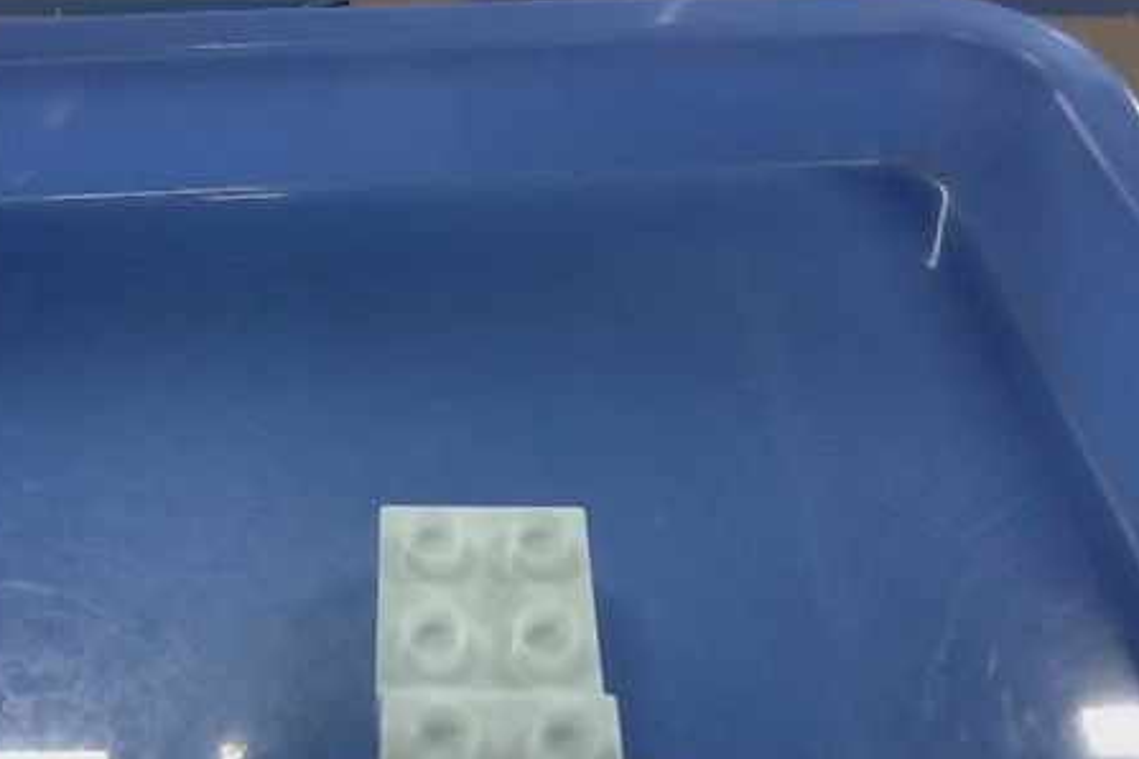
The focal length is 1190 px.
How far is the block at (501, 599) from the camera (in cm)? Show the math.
True span ≈ 3.1 cm
Edge pixels: (378, 599), (592, 599)
Span in the image = 592 - 378 = 214 px
Depth = focal length * true span / span in the image = 1190 * 3.1 / 214 = 17.2 cm
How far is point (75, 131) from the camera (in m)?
0.247
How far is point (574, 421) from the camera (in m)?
0.220
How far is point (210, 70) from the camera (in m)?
0.242
